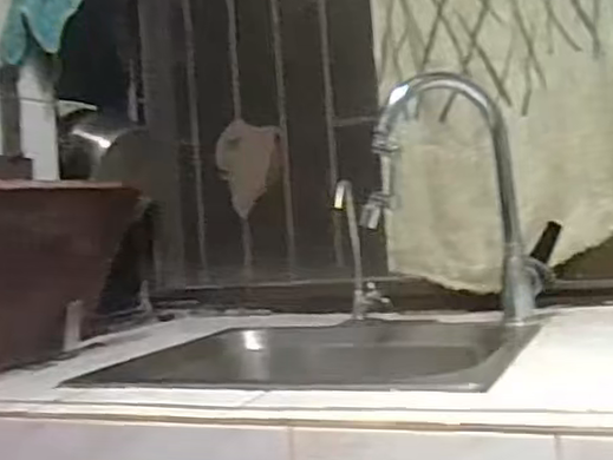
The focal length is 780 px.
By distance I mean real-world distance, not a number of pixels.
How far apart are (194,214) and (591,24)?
2.773 feet

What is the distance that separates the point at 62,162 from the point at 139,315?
1.293 ft

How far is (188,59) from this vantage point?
158.2 cm

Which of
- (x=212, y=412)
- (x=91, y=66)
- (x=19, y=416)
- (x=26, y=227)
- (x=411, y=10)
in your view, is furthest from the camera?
(x=91, y=66)

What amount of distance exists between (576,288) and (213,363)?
0.560 metres

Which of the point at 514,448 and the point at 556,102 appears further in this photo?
the point at 556,102

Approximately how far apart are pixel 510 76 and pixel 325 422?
73.8 centimetres

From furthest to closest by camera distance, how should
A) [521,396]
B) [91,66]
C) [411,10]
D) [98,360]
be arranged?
1. [91,66]
2. [411,10]
3. [98,360]
4. [521,396]

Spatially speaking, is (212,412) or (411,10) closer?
(212,412)

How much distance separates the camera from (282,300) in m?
1.387

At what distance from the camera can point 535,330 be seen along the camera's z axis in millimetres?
1030

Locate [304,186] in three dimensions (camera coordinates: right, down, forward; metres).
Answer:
(-0.004, -0.083, 1.495)

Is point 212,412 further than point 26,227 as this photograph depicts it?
No

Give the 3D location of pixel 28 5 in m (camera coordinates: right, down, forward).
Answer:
(-0.387, -0.315, 1.094)

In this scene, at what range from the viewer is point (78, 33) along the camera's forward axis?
4.643ft

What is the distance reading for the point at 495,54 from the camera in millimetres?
1218

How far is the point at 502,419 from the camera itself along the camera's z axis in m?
0.624

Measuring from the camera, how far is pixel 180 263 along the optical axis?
157.3 cm

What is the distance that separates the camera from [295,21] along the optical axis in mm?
1509

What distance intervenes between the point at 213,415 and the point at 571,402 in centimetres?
32.9

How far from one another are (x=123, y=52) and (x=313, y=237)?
0.509 metres

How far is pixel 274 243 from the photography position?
1.537 meters

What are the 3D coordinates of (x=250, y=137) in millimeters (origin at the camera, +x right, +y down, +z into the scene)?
(-108, -181, 1520)
